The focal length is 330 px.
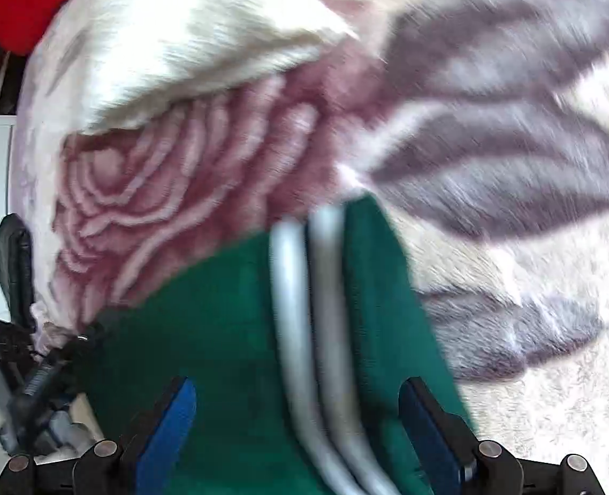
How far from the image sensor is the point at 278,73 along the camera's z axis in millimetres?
248

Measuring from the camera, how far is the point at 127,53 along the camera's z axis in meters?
0.222

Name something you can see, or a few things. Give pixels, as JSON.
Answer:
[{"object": "garment", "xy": [219, 359]}]

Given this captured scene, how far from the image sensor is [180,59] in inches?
8.01

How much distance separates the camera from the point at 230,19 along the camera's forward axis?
181 mm

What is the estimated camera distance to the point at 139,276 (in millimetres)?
342

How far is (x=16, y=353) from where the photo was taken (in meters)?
0.269
